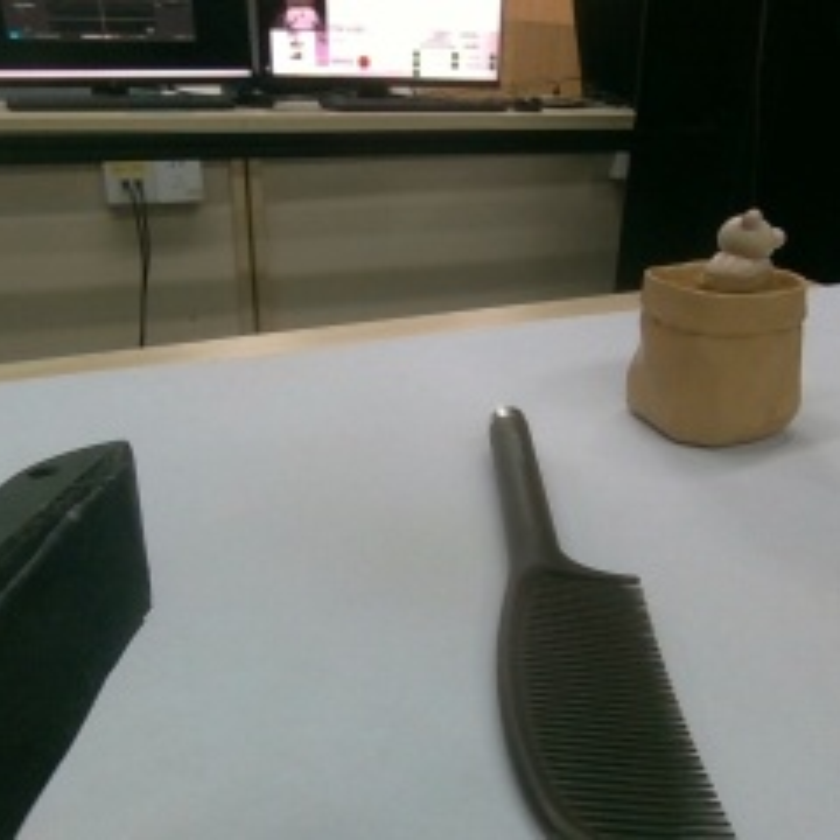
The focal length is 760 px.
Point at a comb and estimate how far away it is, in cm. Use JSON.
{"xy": [610, 771], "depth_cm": 19.8}
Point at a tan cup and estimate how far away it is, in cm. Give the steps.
Position in the image: (719, 362)
Edges: (640, 349), (801, 363)
Size in pixels = √((801 - 640)² + (363 - 349)²) = 162 px
Physical size ≈ 7.7 cm
Depth = focal length · physical size / size in pixels = 760 · 7.7 / 162 = 36.1 cm
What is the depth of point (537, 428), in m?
0.386
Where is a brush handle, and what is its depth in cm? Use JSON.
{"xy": [523, 488], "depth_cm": 30.2}
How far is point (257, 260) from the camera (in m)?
1.534
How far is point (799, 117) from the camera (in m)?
1.487
